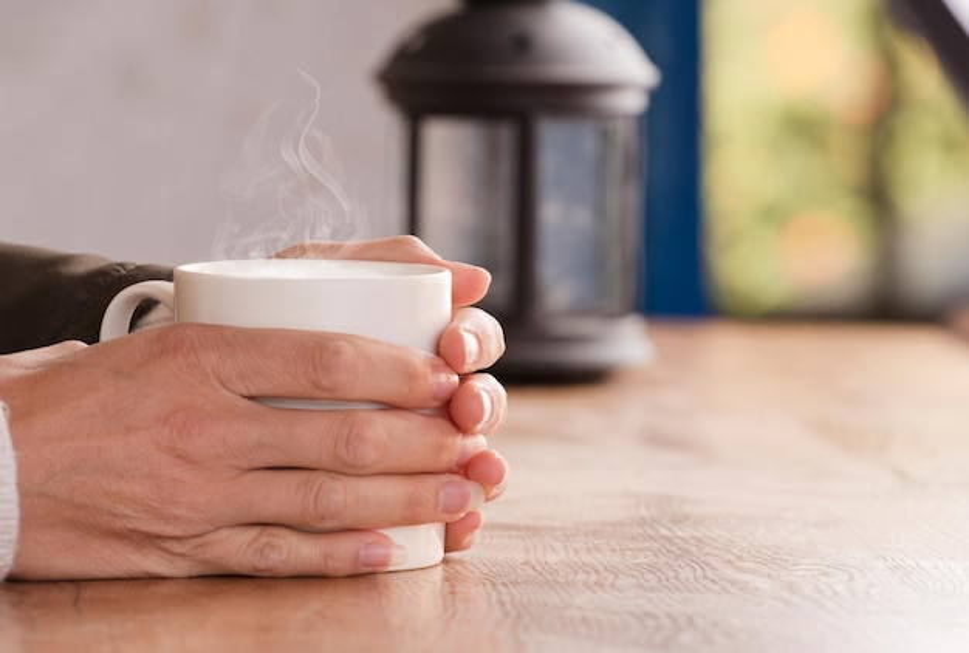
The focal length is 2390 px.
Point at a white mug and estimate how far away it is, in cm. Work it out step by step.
Location: (311, 308)
Edges: (175, 268), (435, 352)
Apparent size = sqrt((435 - 175)**2 + (352 - 268)**2) = 273 px
Physical size ~ 7.8 cm
Distance from the camera = focal length * physical size / apparent size = 2390 * 7.8 / 273 = 68.3 cm
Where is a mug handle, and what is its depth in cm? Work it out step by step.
Location: (130, 305)
Edges: (101, 328), (171, 282)
Apparent size = sqrt((171 - 101)**2 + (328 - 282)**2) = 84 px
Physical size ~ 2.6 cm
Distance from the camera = focal length * physical size / apparent size = 2390 * 2.6 / 84 = 74.0 cm
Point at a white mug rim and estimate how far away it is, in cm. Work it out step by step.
Location: (308, 265)
Edges: (175, 268), (448, 271)
Apparent size = sqrt((448 - 175)**2 + (271 - 268)**2) = 273 px
Physical size ~ 8.3 cm
Distance from the camera = focal length * physical size / apparent size = 2390 * 8.3 / 273 = 72.7 cm
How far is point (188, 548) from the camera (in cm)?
68.6
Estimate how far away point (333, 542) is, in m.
0.688
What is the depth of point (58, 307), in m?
0.815
